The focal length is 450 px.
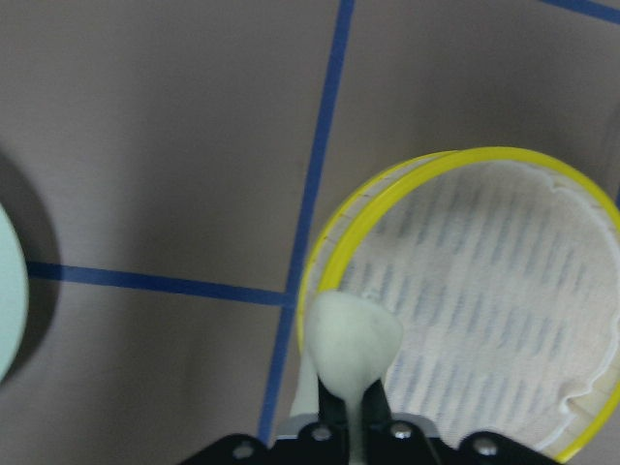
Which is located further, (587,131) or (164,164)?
(587,131)

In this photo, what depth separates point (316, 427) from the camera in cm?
11.5

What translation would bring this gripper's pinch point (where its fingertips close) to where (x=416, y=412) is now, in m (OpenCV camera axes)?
(0.055, 0.060, 0.135)

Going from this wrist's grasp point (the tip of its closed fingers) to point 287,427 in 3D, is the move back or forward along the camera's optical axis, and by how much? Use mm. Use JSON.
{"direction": "back", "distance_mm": 39}

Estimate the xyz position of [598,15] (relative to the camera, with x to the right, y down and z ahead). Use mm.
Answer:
(201, -153, 314)

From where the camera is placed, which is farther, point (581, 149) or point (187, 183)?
point (581, 149)

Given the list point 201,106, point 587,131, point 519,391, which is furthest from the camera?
point 587,131

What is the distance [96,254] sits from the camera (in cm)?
27.3

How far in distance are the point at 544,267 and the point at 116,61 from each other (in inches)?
11.61

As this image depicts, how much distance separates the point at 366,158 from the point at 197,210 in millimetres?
115

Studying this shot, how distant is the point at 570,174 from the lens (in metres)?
0.256

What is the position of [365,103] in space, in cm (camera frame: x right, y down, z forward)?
(3.4, -8.4, 29.2)

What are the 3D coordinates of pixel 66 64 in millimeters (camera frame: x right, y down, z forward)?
(-143, -96, 257)

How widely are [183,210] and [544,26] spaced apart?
27.4cm

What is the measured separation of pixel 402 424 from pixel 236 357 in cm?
19.9

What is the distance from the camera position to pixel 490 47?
0.303 m

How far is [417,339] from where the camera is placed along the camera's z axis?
291mm

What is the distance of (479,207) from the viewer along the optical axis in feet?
0.925

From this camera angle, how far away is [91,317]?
277mm

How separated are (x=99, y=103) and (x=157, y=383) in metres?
0.177

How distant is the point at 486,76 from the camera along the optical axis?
12.00 inches

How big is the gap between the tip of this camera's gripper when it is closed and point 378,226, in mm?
133

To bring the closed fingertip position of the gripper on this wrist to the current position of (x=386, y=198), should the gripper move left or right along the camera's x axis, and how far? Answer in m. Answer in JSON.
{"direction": "right", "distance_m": 0.025}

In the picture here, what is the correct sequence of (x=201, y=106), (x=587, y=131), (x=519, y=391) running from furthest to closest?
(x=587, y=131) → (x=519, y=391) → (x=201, y=106)

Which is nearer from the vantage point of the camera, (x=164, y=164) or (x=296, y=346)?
(x=164, y=164)

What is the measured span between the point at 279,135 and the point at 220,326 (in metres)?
0.130

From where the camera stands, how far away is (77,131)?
263 mm
